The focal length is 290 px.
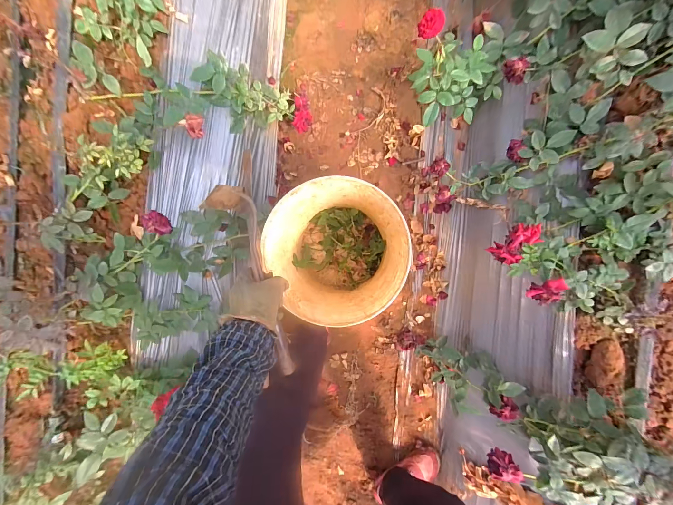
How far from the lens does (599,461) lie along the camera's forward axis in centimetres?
52.6

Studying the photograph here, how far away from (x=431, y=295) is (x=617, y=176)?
49.9 cm

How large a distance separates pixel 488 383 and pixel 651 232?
0.45m

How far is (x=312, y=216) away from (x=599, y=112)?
2.284 ft

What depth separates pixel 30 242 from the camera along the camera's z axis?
74.3 cm

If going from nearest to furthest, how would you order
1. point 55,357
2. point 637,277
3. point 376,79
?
point 637,277
point 55,357
point 376,79

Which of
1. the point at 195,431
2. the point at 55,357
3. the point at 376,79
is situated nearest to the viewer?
the point at 195,431

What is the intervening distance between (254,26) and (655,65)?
95.7 centimetres

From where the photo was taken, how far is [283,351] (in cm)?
50.5

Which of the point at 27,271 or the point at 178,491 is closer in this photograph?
the point at 178,491

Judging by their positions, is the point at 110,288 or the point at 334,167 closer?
the point at 110,288

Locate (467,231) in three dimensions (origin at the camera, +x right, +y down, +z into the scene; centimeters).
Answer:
(37.6, -6.1, 82.3)

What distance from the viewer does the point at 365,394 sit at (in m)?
0.93

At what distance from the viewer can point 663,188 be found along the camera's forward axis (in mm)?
526

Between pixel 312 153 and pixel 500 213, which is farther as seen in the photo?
pixel 312 153

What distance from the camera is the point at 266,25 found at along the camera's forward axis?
34.91 inches

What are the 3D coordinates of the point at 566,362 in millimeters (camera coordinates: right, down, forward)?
(517, 247, 645)

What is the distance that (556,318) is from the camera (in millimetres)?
653

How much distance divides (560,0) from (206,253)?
0.99 m

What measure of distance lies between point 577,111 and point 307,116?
2.076 ft

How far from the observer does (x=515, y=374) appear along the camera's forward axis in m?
0.71

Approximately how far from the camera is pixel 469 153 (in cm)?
83.7

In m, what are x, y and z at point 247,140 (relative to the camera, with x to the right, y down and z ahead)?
(-0.260, -0.328, 0.839)
